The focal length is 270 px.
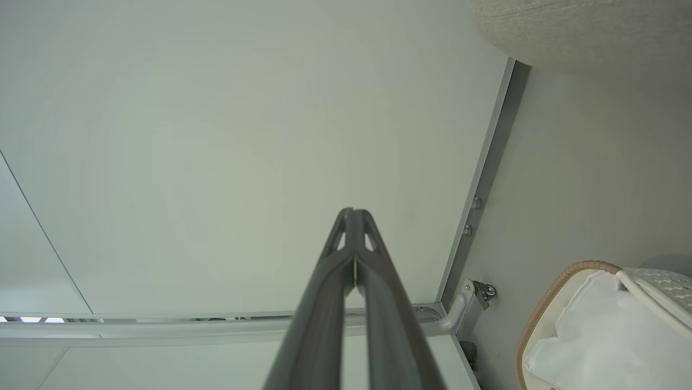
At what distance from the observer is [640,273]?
0.950 feet

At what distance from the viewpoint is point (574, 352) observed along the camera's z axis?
1.316 ft

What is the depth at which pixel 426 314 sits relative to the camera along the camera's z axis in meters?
0.901

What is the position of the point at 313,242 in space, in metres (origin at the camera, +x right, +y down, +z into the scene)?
(-0.093, 0.139, 0.769)

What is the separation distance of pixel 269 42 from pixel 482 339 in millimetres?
966

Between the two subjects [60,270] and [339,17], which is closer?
[339,17]

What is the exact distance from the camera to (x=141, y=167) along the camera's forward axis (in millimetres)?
617

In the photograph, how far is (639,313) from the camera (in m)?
0.331

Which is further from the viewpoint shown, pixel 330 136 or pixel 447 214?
pixel 447 214

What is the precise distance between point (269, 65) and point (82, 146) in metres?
0.471

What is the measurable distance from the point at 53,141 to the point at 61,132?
32 mm

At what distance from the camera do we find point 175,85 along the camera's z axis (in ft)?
1.797

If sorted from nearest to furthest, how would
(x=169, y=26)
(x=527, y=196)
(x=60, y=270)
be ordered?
(x=169, y=26)
(x=527, y=196)
(x=60, y=270)

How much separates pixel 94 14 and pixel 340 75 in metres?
0.486

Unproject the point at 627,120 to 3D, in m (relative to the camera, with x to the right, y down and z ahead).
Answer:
(0.451, -0.119, 0.401)

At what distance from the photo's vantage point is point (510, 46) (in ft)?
0.914

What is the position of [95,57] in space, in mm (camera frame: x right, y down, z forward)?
(-500, -275, 504)

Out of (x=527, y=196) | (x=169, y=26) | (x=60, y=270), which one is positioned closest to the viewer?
(x=169, y=26)

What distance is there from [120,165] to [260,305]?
1.865 feet

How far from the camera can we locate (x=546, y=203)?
0.562 m

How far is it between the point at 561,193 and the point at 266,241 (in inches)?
28.07

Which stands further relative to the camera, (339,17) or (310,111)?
(310,111)

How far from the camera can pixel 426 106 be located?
609 millimetres
